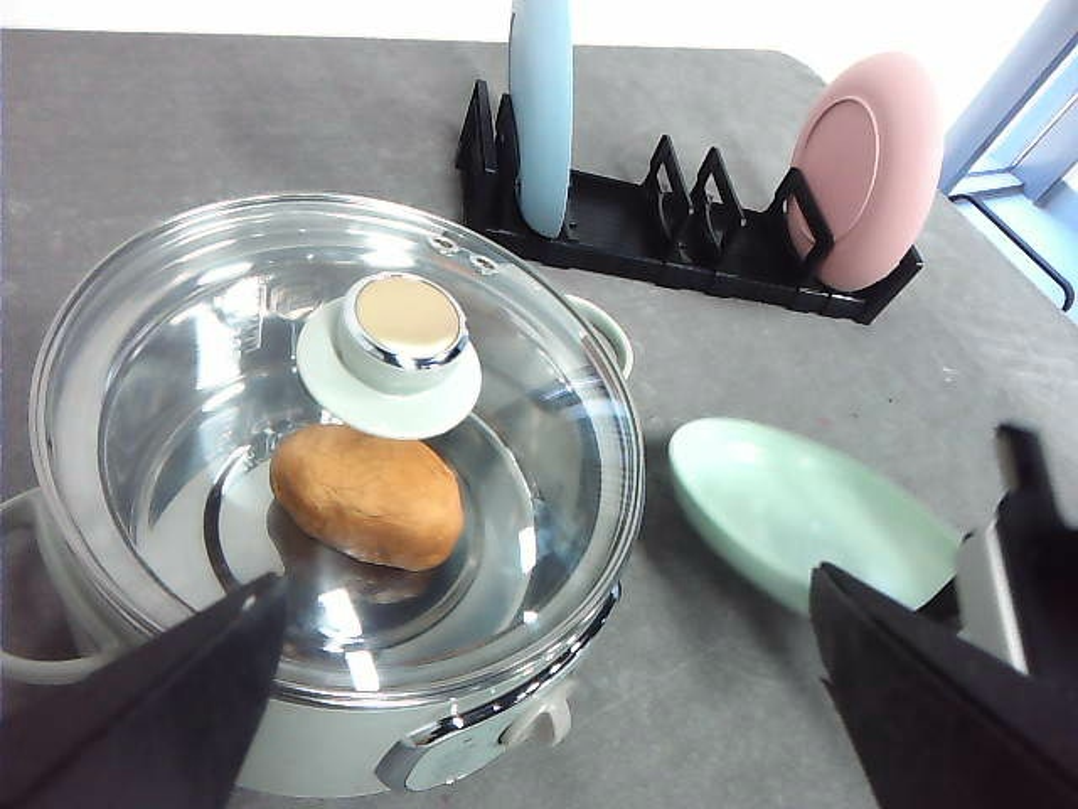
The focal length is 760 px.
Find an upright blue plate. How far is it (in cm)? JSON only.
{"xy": [543, 101], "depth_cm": 50.8}
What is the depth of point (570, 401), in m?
0.395
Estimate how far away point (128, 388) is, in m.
0.319
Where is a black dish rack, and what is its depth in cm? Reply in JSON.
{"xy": [674, 236], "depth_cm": 66.9}
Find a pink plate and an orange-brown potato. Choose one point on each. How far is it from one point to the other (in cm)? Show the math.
Pink plate: pixel (866, 162), depth ~ 62.9 cm
Orange-brown potato: pixel (366, 492), depth ~ 34.2 cm
Difference across the image ~ 41.2 cm
Depth difference = 62.9 - 34.2 = 28.7 cm
Distance = sqrt(difference across the image**2 + depth difference**2) = sqrt(41.2**2 + 28.7**2) = 50.2 cm
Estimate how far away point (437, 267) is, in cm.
38.1
